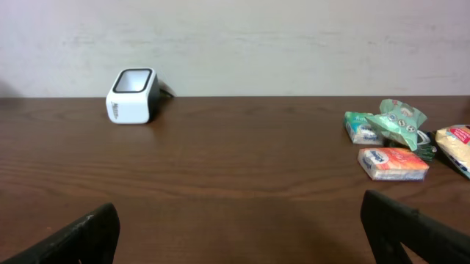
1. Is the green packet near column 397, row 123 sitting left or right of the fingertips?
Right
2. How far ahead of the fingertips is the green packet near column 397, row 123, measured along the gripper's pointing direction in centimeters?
Approximately 27 cm
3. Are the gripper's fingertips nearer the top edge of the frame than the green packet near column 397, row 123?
No
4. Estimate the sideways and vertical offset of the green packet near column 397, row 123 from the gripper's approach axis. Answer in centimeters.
25 cm to the right / 7 cm down
